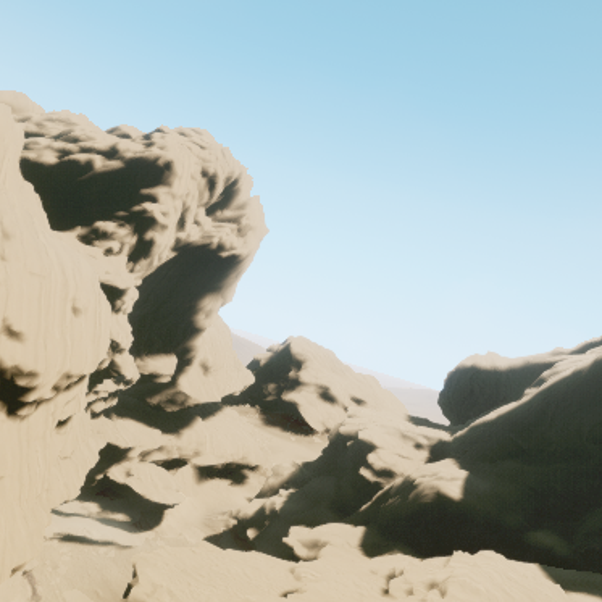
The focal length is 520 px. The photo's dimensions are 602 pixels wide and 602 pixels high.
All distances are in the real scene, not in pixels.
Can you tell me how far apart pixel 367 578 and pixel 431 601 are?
6282mm

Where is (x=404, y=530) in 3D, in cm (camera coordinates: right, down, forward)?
(937, 2121, 4665)

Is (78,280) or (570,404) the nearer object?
(78,280)

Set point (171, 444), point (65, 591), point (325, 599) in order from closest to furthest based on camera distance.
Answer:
point (325, 599)
point (65, 591)
point (171, 444)

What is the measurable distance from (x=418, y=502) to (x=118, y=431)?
3719cm

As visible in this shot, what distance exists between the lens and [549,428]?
52.3 meters

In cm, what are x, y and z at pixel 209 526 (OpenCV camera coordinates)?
(-1194, 2909, 6366)

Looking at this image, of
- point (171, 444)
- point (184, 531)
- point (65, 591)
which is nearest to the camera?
point (65, 591)

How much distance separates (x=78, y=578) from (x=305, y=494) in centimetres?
2720

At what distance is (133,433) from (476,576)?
46.6 metres

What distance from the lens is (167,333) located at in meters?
70.8

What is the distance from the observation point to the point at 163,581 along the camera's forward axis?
3064 cm

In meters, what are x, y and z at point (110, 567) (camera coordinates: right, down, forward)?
(-20.51, 28.62, 52.33)

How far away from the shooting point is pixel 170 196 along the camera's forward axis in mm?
56148

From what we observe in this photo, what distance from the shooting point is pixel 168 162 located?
182 feet

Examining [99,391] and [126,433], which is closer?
[99,391]

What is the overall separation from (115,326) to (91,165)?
17.1m

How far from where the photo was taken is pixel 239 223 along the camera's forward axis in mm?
66549

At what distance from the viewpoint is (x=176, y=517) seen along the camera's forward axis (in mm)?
64305

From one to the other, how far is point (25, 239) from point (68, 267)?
3.85 m

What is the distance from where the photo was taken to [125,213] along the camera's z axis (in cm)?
5281

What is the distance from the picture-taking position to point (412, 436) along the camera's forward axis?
6230 centimetres

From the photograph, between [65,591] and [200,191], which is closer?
[65,591]
